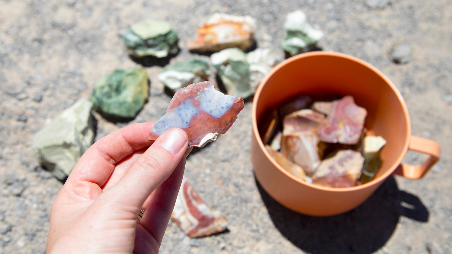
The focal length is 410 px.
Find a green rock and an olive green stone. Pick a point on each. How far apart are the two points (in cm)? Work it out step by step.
Green rock: pixel (65, 139), depth ~ 30.5 cm
Olive green stone: pixel (121, 94), depth ~ 33.5 cm
Gap in the image plane ~ 4.9 cm
Depth gap = 33.5 - 30.5 = 3.0 cm
Straight-line distance = sqrt(gap in the image plane**2 + depth gap**2) = sqrt(4.9**2 + 3.0**2) = 5.7 cm
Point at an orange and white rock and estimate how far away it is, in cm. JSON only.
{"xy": [224, 33], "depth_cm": 36.3}
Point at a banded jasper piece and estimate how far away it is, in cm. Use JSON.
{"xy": [199, 113], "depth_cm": 22.0}
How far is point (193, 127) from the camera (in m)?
0.221
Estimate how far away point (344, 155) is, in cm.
27.6
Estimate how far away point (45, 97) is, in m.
0.347
